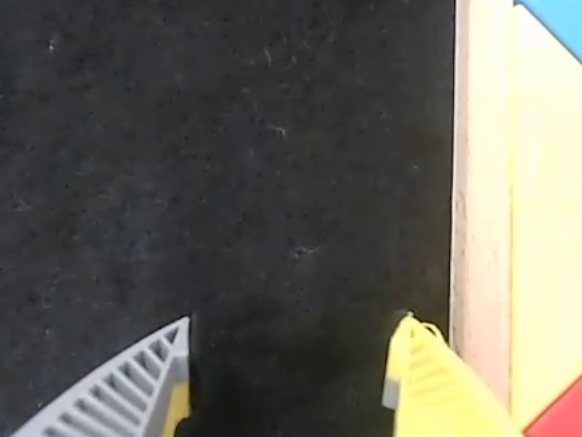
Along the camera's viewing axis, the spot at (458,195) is 14 centimetres out.
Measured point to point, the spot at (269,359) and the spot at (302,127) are 5 centimetres apart.
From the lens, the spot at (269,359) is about 13 centimetres away.
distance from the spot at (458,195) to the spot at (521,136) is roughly 2 centimetres
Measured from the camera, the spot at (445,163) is 14 centimetres away.
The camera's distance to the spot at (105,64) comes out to 14 centimetres.
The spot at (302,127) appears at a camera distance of 14 centimetres.
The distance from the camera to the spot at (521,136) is 14 centimetres.
